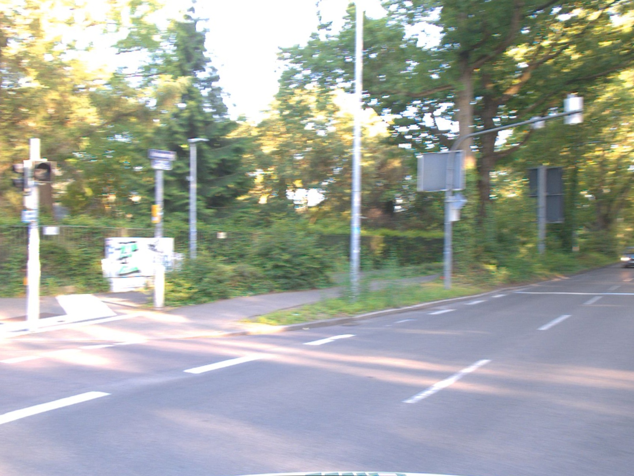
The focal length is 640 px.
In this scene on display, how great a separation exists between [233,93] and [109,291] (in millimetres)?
11743

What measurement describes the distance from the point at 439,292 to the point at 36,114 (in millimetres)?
14398

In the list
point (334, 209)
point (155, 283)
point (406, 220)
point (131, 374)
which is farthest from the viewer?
point (406, 220)

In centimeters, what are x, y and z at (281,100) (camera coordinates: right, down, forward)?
(-121, -448, 2179)

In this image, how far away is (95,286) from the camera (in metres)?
18.0

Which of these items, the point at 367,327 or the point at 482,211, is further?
the point at 482,211

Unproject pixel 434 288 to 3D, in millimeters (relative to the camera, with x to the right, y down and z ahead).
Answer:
(3965, 1636, 21627)

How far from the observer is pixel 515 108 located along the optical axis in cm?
3176

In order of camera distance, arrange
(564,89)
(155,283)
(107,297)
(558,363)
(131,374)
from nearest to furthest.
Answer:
(131,374) → (558,363) → (155,283) → (107,297) → (564,89)

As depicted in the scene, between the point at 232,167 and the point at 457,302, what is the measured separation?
12.7 m

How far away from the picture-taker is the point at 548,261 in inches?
1298

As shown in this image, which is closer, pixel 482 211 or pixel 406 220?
pixel 482 211

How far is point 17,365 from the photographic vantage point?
8.79 m

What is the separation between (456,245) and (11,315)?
1555 cm

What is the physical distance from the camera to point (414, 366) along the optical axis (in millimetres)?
8593

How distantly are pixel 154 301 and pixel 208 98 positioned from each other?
516 inches

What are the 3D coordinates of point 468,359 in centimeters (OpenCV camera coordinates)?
(220, 168, 927)

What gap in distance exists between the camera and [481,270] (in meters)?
24.5

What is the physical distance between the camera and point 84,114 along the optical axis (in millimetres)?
23361

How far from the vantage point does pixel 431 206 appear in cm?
5580

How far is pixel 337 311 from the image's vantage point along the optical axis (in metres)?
15.1

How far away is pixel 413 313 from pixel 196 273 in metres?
5.57
